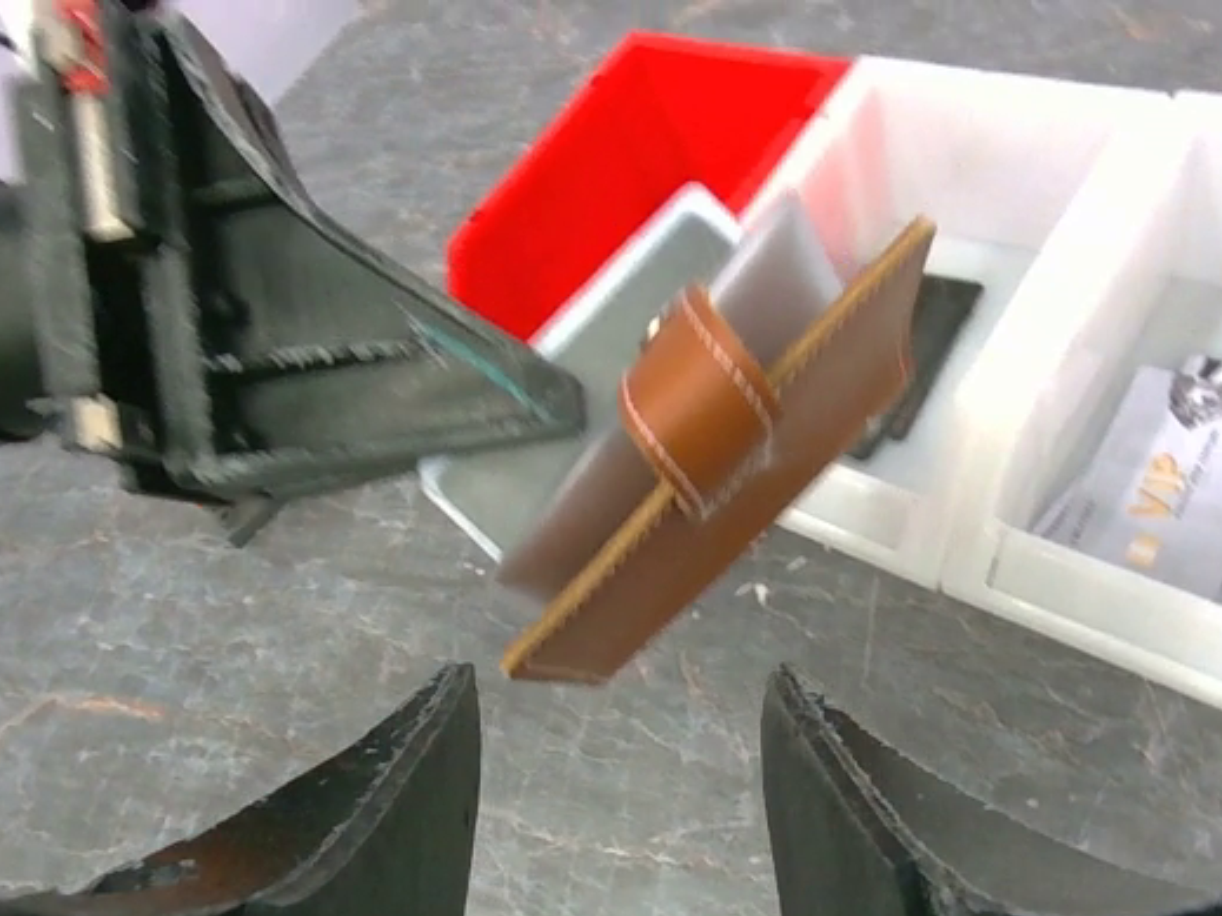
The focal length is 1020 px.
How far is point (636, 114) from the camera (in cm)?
47.2
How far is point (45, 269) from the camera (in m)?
0.202
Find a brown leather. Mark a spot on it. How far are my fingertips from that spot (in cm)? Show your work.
Where the fingertips would meet: pixel (619, 683), depth: about 15.0 cm
Brown leather: pixel (700, 406), depth: about 16.5 cm
Ahead = object depth - fingertip depth = 16.5 - 15.0 = 1.5 cm
Right of the fingertips: about 1.3 cm
Down from the fingertips: about -4.3 cm
Straight-line distance = sqrt(ahead^2 + right^2 + down^2) = sqrt(1.5^2 + 1.3^2 + (-4.3)^2) = 4.7 cm
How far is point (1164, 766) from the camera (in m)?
0.313
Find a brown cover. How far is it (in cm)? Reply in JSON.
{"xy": [688, 481], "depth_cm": 17.0}
